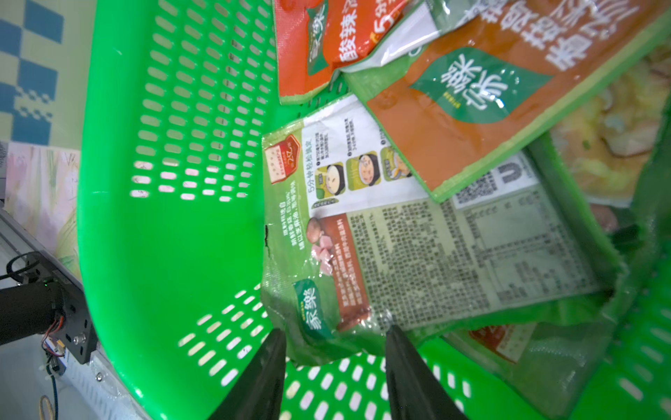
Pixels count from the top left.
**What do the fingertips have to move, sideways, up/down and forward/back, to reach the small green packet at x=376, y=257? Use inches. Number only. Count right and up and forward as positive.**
(0.8, 0.8, 1.0)

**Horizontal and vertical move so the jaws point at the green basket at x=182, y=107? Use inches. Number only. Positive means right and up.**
(-3.2, 3.0)

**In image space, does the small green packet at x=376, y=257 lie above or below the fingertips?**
above

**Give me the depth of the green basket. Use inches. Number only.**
4.9

